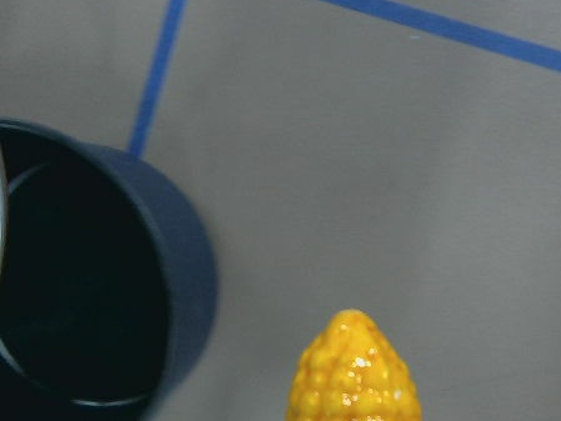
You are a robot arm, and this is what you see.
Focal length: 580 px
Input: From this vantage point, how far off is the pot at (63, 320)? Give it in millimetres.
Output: 353mm
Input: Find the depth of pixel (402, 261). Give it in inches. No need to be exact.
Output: 13in
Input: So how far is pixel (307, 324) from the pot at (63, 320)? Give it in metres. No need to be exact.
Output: 0.15m
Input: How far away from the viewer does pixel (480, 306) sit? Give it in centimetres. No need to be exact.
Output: 31cm
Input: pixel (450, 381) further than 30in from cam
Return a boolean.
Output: false
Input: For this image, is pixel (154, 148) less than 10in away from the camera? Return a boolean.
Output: false
